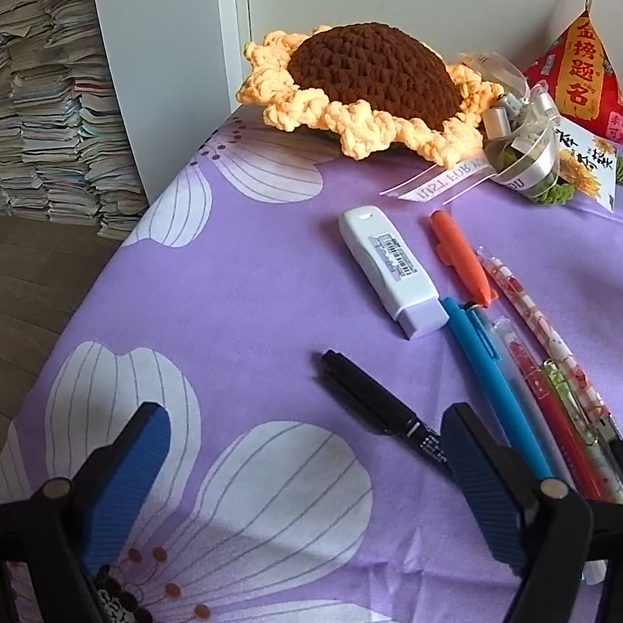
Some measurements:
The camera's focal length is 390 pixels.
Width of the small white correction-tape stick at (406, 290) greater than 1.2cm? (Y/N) Y
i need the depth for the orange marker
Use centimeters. 19.7cm
